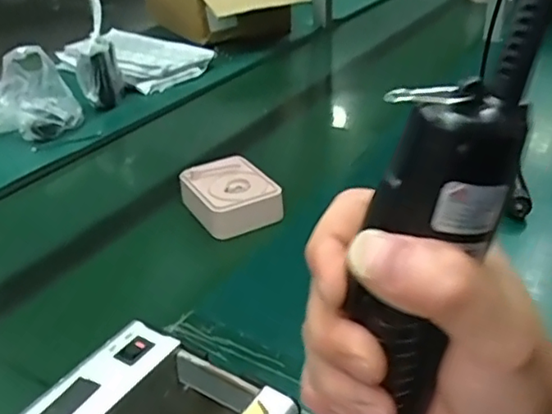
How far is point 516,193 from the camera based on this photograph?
73.2 cm

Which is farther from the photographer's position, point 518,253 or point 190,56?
point 190,56

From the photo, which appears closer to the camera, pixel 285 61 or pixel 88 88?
pixel 88 88

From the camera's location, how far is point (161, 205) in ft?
2.698

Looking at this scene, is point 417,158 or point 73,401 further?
point 73,401

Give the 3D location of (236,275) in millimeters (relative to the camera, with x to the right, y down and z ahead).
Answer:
(-51, 91, 802)

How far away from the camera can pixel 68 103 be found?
102.5 centimetres

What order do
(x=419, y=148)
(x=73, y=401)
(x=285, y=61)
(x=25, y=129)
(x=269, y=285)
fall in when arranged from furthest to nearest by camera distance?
(x=285, y=61) > (x=25, y=129) > (x=269, y=285) > (x=73, y=401) > (x=419, y=148)

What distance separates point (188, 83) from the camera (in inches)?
47.66

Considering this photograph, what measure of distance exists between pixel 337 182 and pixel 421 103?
90.2 centimetres

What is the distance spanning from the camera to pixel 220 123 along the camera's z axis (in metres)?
1.128

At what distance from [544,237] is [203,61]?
0.798 metres

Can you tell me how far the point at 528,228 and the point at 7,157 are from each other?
0.754m

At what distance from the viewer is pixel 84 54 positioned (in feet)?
3.487

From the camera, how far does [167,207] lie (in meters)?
0.817

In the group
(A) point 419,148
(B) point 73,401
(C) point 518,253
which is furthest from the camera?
(C) point 518,253

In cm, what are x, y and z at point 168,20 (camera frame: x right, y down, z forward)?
(-28.6, -49.7, 163.8)

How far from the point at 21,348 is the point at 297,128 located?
0.612m

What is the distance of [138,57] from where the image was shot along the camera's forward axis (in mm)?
1276

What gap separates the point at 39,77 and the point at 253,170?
19.45 inches

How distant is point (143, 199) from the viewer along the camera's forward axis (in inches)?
33.07

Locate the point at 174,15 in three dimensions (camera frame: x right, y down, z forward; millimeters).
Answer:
(-261, -495, 1579)

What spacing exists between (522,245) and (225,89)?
675mm
